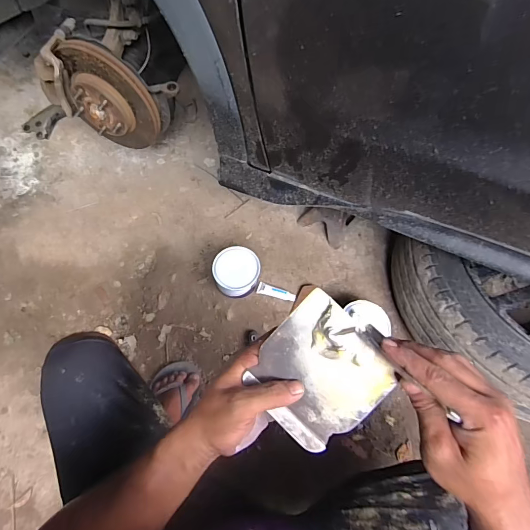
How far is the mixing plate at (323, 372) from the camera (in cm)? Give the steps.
Edge pixels: (272, 331), (365, 418)
Physical size ≈ 11.8 cm
Apparent size = √((365 - 272)² + (418 - 331)²) = 127 px
Focal length ≈ 360 px
Depth = focal length · physical size / apparent size = 360 · 11.8 / 127 = 33.4 cm
